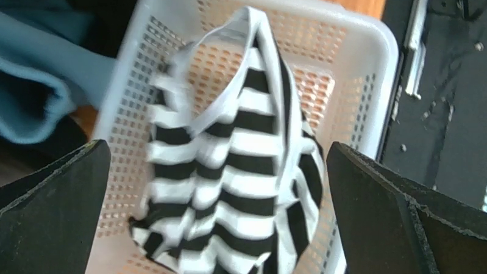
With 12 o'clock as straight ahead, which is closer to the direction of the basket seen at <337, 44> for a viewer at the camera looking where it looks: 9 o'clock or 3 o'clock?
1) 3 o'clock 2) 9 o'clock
1)

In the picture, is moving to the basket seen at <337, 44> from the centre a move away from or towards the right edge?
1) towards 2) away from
1)

